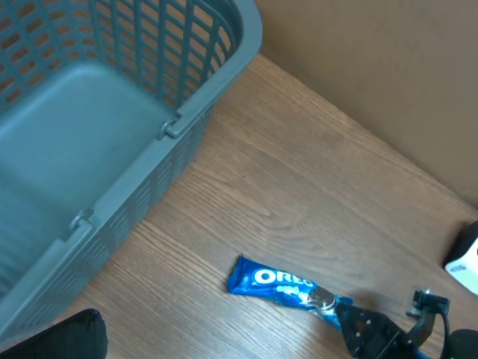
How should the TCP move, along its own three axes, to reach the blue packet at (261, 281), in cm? 4.4 centimeters left / 25.5 centimeters down / 34.5 centimeters forward
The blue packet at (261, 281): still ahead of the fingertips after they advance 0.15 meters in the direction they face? yes
